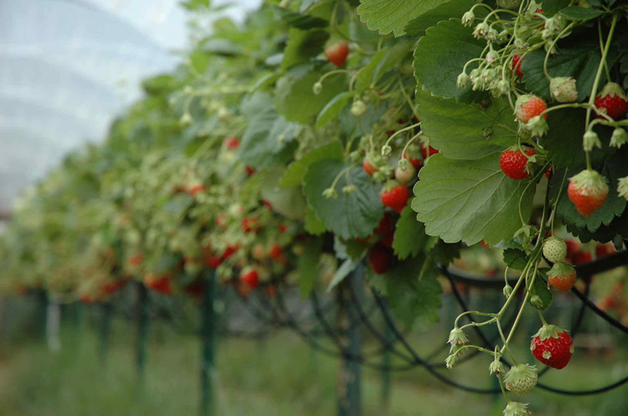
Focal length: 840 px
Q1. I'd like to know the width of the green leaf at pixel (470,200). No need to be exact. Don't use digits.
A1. three inches

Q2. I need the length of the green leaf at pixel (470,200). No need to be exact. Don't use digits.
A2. four inches

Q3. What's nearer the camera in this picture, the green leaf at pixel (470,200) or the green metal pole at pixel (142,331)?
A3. the green leaf

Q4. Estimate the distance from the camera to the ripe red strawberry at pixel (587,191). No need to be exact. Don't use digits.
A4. twenty-one inches

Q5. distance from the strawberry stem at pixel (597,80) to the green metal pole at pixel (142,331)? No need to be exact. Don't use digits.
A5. one hundred fifty-four inches

